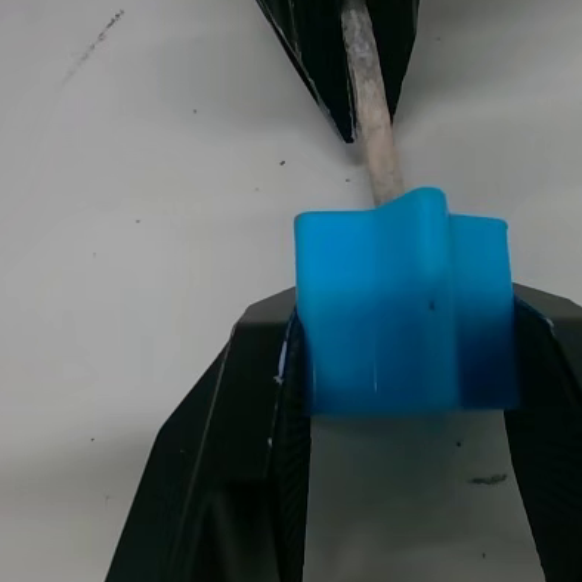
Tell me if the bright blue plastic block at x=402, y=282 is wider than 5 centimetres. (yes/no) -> No.
